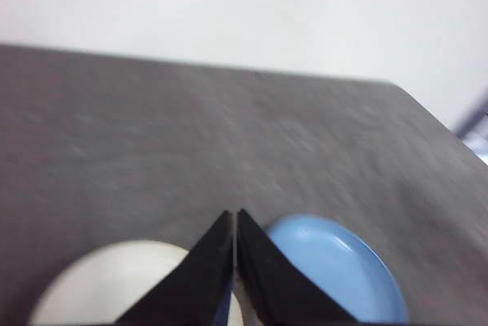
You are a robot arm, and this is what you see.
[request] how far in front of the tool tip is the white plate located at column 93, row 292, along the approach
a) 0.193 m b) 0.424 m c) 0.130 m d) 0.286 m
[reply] a
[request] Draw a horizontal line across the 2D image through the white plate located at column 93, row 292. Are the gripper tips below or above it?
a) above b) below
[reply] a
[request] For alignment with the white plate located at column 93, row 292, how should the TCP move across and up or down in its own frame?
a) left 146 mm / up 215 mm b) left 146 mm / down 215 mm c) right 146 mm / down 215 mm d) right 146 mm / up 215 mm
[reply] b
